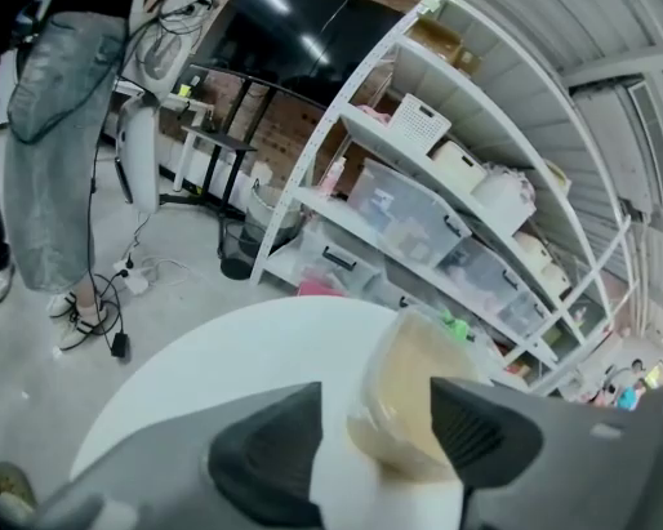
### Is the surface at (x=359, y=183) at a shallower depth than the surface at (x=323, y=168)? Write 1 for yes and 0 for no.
1

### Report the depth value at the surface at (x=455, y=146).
Approx. 70.9 centimeters

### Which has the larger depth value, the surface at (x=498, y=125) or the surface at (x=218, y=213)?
The surface at (x=218, y=213)

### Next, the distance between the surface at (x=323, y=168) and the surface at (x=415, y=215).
Approx. 89.3 centimeters

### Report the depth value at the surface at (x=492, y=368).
Approx. 89.1 centimeters

